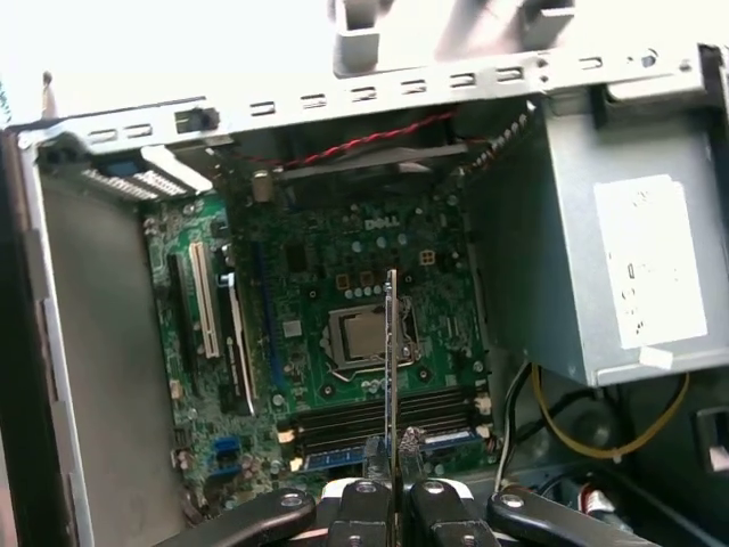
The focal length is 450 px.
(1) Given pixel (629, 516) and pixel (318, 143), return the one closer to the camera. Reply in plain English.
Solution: Of the two, pixel (629, 516) and pixel (318, 143), the one nearest the camera is pixel (318, 143).
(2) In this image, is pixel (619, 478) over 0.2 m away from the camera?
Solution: yep
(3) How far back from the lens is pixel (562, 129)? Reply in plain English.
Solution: In this image, the depth of pixel (562, 129) is roughly 0.214 m.
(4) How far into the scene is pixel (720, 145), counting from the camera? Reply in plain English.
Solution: Pixel (720, 145) appears at a camera distance of 0.212 m.
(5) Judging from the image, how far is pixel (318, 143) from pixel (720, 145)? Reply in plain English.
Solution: The distance of pixel (318, 143) from pixel (720, 145) is about 0.190 m.
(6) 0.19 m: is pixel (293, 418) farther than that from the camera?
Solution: yep
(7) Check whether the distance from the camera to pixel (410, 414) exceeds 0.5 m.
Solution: nope
